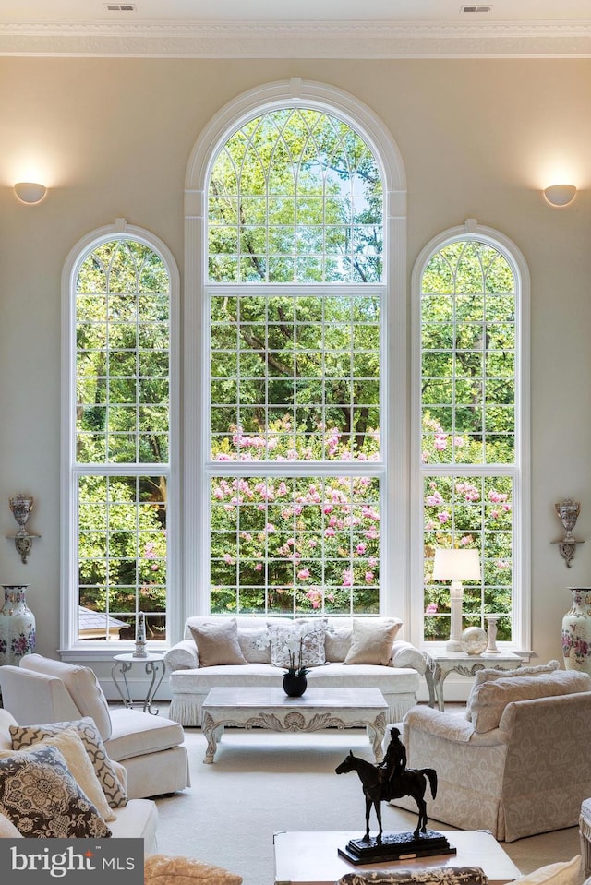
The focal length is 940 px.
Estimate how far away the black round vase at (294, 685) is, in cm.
621.9
